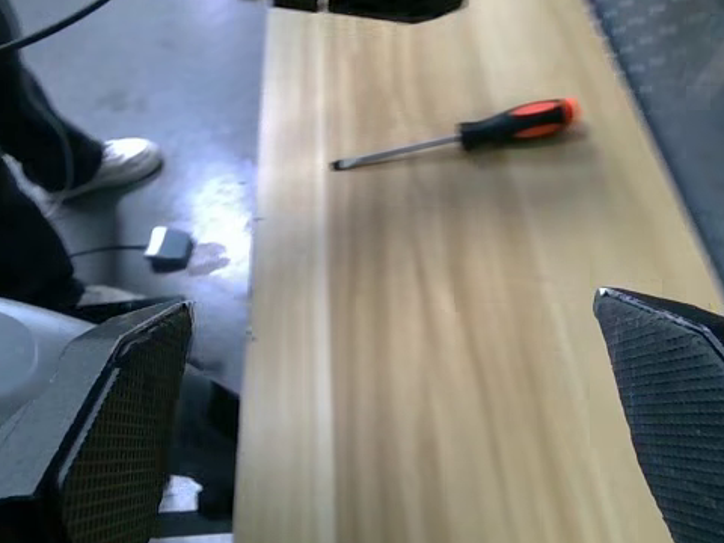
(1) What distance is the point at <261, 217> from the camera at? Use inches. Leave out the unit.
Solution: 16.9
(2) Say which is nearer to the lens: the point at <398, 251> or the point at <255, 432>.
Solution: point at <255, 432>
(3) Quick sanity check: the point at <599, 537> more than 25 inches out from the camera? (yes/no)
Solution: No.
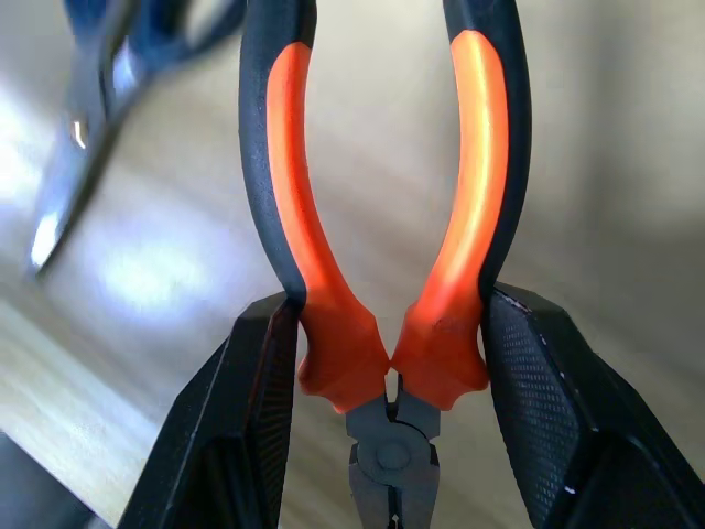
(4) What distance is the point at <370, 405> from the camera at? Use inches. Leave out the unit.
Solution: 3.7
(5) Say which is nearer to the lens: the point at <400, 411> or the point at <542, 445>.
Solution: point at <542, 445>
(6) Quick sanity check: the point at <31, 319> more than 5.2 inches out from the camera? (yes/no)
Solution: Yes.
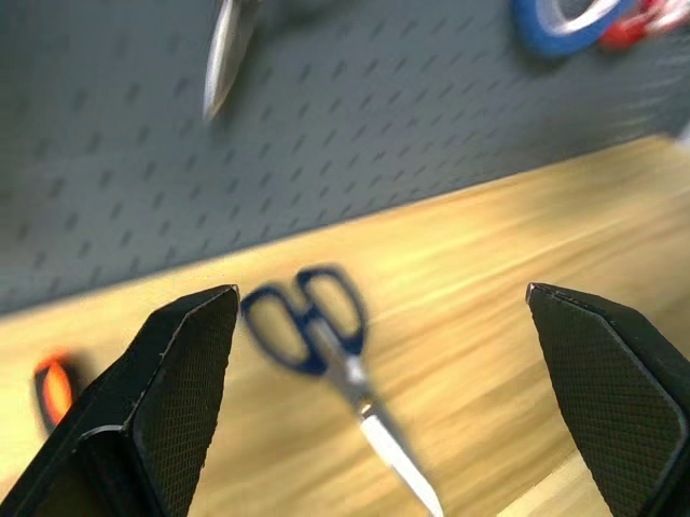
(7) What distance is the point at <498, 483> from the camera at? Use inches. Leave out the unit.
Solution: 9.1
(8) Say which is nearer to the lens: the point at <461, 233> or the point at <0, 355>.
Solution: point at <0, 355>
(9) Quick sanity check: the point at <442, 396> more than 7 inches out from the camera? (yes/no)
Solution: Yes.
